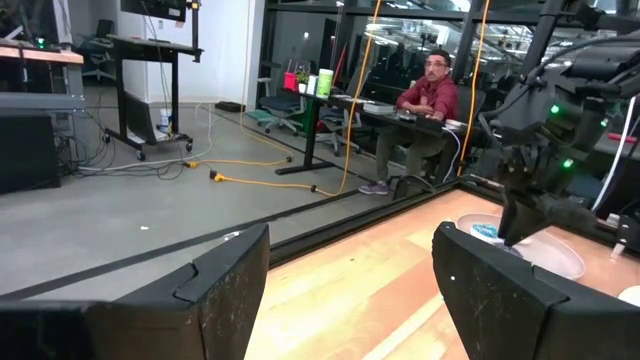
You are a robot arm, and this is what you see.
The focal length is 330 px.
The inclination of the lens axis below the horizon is 23 deg.
